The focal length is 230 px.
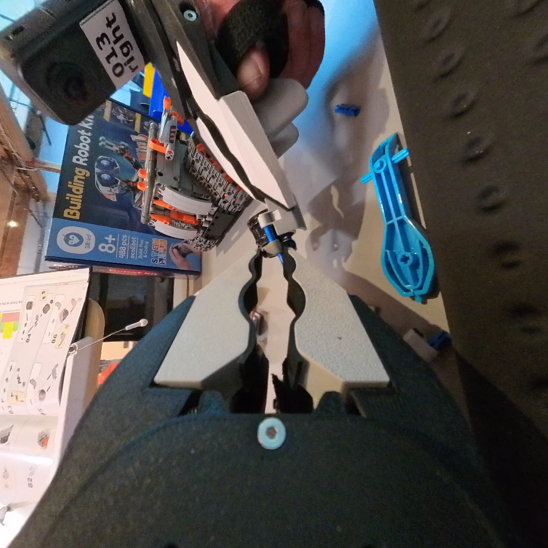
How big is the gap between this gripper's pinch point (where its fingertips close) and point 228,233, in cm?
21.6

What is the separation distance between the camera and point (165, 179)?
0.252 metres

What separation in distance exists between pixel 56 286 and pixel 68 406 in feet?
0.585

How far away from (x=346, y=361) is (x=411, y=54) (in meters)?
0.150

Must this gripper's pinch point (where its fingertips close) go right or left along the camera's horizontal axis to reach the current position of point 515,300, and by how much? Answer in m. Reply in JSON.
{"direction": "right", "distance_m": 0.081}

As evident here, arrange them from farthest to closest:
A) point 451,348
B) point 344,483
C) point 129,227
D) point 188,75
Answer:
1. point 129,227
2. point 188,75
3. point 451,348
4. point 344,483

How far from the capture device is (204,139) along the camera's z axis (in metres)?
0.178

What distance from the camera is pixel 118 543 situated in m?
0.036

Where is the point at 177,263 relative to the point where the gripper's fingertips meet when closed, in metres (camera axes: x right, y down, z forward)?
(-0.181, -0.004, 0.277)

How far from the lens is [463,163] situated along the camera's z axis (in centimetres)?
9.3

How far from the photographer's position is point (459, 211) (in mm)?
93

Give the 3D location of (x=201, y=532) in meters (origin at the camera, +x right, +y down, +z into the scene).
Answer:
(-0.012, 0.042, 0.037)

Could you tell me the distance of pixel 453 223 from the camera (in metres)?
0.095

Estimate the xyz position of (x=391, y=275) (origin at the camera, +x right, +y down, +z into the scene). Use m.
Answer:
(0.064, 0.001, 0.126)

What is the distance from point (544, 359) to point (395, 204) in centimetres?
8.5

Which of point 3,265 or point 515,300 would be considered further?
point 3,265

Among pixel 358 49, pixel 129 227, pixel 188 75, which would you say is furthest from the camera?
pixel 129 227

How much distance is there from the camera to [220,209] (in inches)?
11.45

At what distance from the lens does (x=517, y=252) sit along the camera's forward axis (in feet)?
0.254

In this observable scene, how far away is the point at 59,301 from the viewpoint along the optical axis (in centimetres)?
34.3

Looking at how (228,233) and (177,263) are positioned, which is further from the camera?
(177,263)

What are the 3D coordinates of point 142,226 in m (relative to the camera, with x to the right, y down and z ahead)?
(-0.232, -0.084, 0.407)

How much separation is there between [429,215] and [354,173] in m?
0.073

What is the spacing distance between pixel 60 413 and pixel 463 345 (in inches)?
16.53

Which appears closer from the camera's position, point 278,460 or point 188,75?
point 278,460

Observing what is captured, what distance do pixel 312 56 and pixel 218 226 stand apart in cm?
21.0

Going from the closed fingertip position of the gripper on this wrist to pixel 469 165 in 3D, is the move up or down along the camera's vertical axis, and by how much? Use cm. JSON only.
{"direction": "up", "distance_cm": 2.7}
